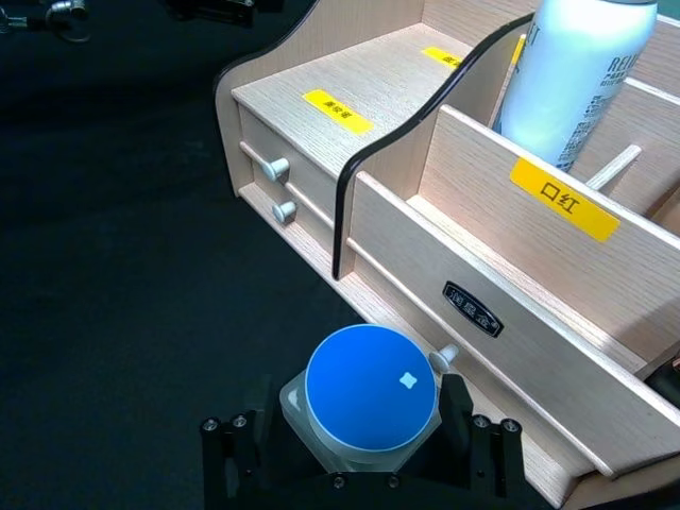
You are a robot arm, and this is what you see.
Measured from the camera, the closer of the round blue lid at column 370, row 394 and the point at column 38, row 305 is the round blue lid at column 370, row 394.
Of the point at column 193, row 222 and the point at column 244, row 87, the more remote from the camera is the point at column 193, row 222.
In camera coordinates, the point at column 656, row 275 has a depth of 16.7 cm.
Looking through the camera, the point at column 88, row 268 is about 26.6 cm away.
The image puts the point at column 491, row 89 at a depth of 23.5 cm.
